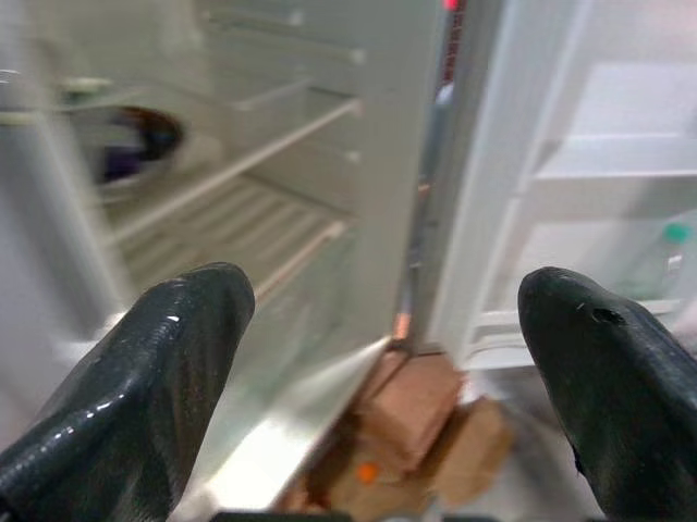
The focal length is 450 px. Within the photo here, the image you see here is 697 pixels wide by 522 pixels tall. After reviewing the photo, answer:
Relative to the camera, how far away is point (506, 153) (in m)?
0.42

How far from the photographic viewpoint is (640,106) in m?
0.49

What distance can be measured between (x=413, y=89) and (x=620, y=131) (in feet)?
0.82

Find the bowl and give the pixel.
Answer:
(136, 148)

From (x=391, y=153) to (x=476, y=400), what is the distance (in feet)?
2.02

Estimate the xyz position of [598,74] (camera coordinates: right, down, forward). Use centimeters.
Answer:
(26.1, -20.0, 46.3)

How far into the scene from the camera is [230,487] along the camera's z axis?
57.5 cm

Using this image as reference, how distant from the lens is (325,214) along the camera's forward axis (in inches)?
25.31

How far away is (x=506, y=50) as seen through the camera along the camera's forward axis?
1.238 feet

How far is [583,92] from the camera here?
18.70 inches

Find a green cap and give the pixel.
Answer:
(676, 233)

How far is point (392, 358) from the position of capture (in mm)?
806

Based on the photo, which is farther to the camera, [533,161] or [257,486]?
[257,486]

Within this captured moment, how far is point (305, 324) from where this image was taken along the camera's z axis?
74.0 cm

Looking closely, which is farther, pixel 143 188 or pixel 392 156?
pixel 392 156

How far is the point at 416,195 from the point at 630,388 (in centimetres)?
50.3

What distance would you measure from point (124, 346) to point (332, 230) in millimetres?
575

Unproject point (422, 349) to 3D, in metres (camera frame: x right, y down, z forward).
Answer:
(0.118, 0.150, 0.753)

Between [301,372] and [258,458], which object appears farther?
[301,372]
